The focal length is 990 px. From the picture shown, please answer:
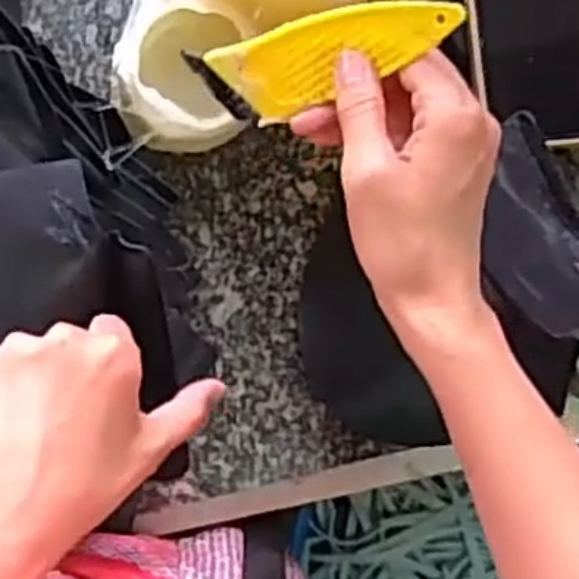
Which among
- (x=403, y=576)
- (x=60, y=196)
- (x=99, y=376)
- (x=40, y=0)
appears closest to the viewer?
(x=99, y=376)

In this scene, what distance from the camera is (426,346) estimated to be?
43.6cm

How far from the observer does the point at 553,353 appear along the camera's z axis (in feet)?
2.02

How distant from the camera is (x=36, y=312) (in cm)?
46.6

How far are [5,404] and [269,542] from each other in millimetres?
213

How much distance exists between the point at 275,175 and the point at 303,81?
11.3 cm

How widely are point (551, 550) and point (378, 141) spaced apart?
181mm

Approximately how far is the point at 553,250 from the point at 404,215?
0.18 m

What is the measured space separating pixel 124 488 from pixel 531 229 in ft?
0.92

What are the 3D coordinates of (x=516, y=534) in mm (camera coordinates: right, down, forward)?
(93, 101, 424)

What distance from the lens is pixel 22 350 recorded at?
1.344 feet

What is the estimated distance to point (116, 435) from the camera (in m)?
0.42

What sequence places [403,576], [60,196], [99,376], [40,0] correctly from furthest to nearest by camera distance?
[403,576] > [40,0] > [60,196] > [99,376]

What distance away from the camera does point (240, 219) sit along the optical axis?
1.858 ft

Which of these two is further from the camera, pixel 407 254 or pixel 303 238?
pixel 303 238

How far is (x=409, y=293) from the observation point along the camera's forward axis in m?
0.43

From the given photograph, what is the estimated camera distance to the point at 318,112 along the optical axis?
463mm

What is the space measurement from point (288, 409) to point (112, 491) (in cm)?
16.9

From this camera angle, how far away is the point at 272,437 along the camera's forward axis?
0.57 meters

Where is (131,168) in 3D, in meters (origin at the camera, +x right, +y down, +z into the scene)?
(-0.081, -0.062, 0.495)

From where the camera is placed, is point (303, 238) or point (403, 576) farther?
point (403, 576)

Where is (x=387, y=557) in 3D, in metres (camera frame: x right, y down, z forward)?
(0.112, 0.314, 1.184)

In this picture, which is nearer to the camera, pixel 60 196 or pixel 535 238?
pixel 60 196
